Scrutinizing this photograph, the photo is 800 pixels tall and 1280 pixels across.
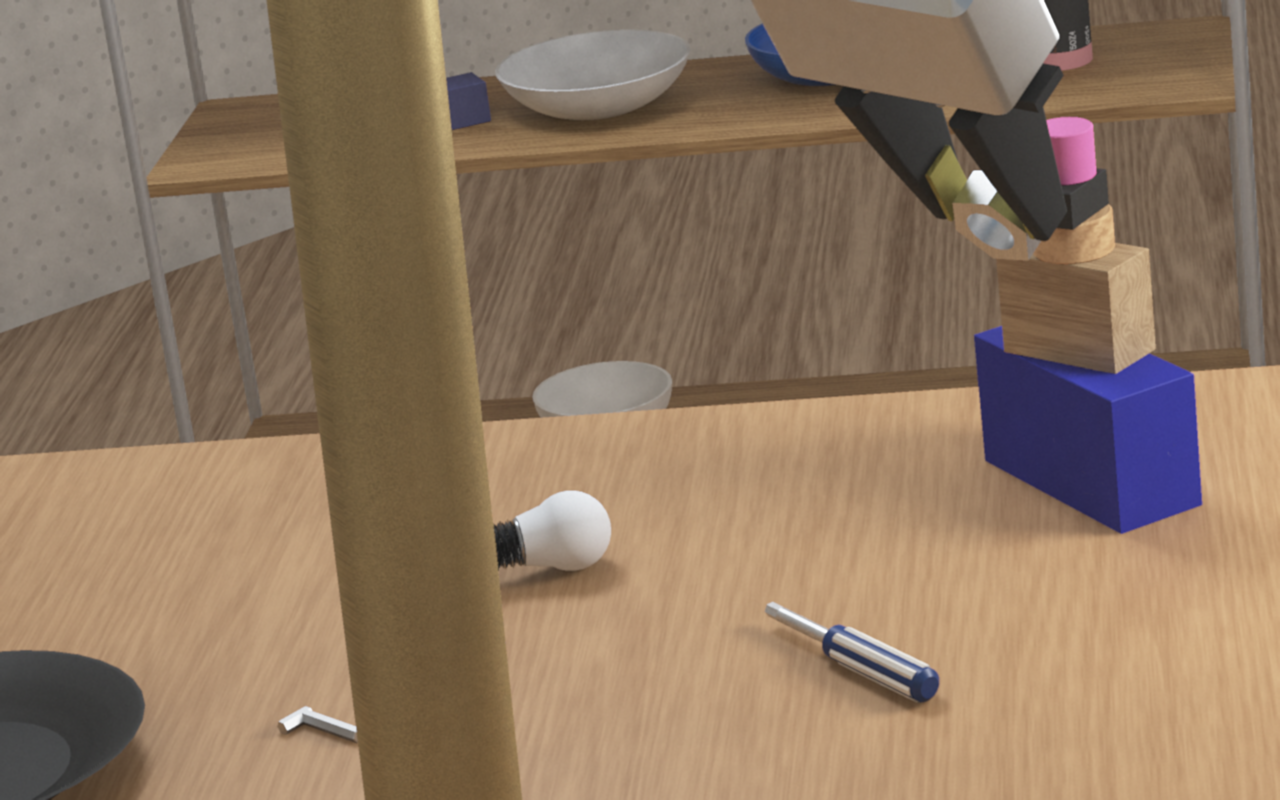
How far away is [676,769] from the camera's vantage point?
162.1cm

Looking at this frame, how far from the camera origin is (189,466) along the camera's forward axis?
202.8 centimetres

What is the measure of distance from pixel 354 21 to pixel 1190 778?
0.661 meters

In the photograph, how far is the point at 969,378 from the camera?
3096mm

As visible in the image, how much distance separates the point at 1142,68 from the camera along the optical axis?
2864mm

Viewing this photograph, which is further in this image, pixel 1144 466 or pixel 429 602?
pixel 1144 466

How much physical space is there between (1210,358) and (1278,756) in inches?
60.45

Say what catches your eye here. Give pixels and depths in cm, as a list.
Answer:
- hex key (318, 724): 169.7 cm
- bulb (555, 534): 181.1 cm

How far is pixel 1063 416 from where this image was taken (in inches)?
71.36

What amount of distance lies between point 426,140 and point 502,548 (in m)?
0.748

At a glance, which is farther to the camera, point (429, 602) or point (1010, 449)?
point (1010, 449)

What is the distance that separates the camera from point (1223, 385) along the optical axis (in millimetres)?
1957

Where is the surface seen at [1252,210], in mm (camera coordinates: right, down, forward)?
(488, -151, 2795)

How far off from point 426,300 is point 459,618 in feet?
0.355

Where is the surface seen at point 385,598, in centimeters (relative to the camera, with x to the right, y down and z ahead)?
(-8.2, 6.4, 112.6)

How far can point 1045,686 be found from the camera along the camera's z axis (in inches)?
65.07

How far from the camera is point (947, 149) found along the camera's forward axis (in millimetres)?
1348

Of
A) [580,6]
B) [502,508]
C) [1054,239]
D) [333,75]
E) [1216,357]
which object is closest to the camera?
[333,75]
